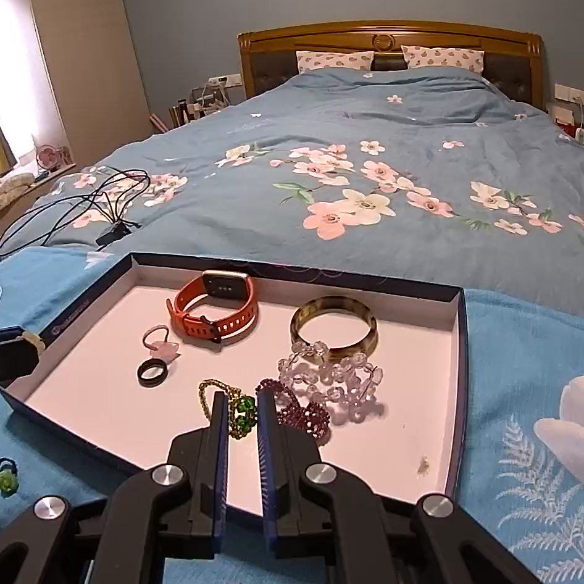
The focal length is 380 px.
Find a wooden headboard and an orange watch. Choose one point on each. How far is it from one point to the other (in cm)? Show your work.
Wooden headboard: at (513, 64), depth ≈ 124.1 cm
Orange watch: at (215, 284), depth ≈ 31.4 cm
Difference across the image ≈ 188.0 cm
Depth difference = 124.1 − 31.4 = 92.7 cm
Distance = √(difference across the image² + depth difference²) = √(188.0² + 92.7²) = 209.6 cm
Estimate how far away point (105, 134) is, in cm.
240.1
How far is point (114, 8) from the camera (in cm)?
206.0
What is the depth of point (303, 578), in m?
0.14
